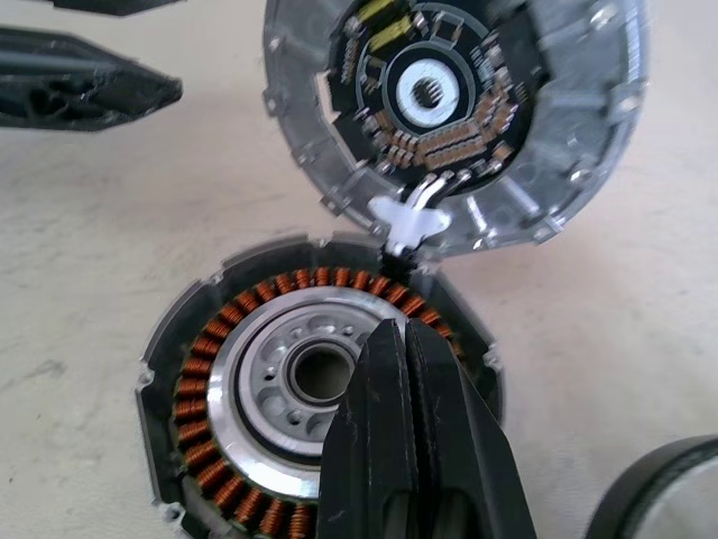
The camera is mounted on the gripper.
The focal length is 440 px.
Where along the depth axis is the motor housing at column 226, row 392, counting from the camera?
~10.7 cm.
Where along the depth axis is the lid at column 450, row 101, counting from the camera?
~11.1 cm.
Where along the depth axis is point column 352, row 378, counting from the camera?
~7.6 cm.
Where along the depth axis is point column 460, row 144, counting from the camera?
~11.4 cm.
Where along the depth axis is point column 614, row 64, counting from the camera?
~8.6 cm.
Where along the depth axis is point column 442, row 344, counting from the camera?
~8.2 cm.
